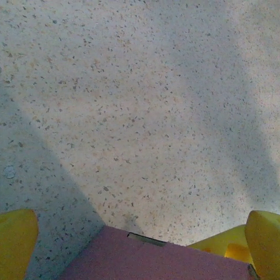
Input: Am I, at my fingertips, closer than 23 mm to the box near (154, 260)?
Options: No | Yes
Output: No
